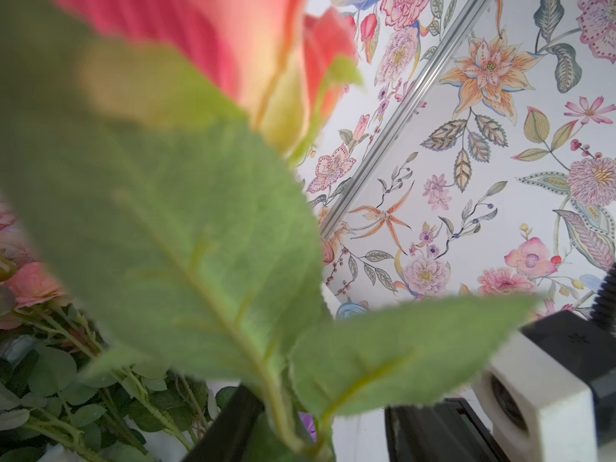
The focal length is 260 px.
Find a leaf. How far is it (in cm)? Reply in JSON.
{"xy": [568, 72], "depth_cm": 57.3}
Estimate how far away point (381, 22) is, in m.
0.500
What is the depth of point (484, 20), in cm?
65.4
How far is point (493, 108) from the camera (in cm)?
64.8
